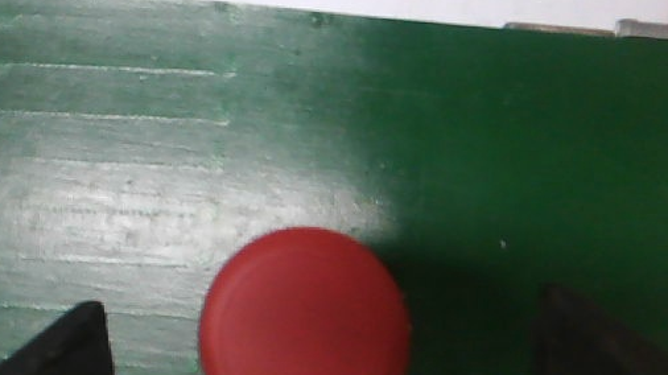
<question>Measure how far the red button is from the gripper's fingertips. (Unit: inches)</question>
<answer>0.3 inches.</answer>
